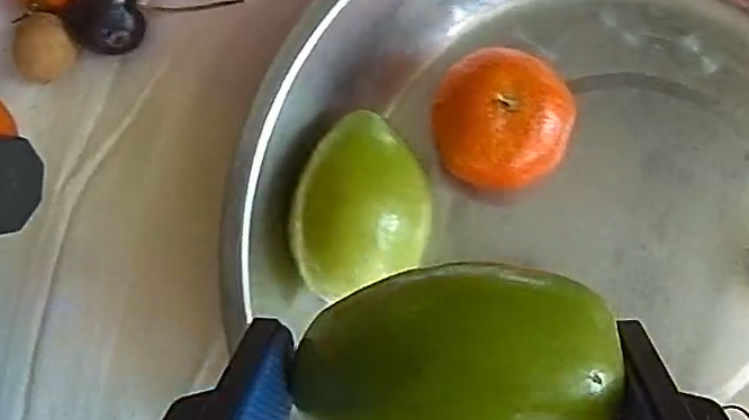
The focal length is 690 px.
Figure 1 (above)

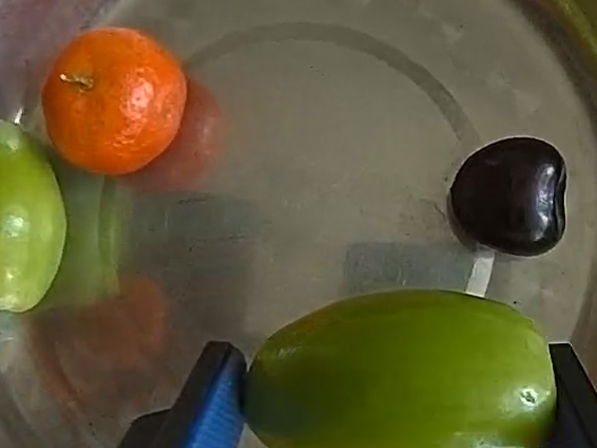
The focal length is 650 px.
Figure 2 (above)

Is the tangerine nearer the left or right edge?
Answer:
Left.
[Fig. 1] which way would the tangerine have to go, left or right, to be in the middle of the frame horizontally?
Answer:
Left.
